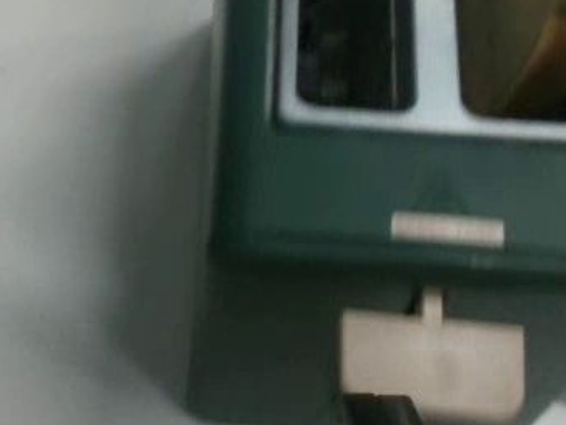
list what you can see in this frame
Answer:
A dark green appliance with silver-framed openings, a beige lever-like paddle, a small pale label strip, a pale surface and a dark tip at the bottom edge.
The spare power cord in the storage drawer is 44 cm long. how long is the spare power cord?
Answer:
44 cm
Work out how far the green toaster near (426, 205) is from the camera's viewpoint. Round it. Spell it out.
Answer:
Twenty-eight centimetres.
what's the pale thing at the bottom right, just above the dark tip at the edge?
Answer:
It's a flat beige paddle that looks like a lever.
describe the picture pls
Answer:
A blurry close-up of a dark green appliance, probably a toaster, with silver-framed openings on top and a beige paddle below, next to a pale grey-white surface.
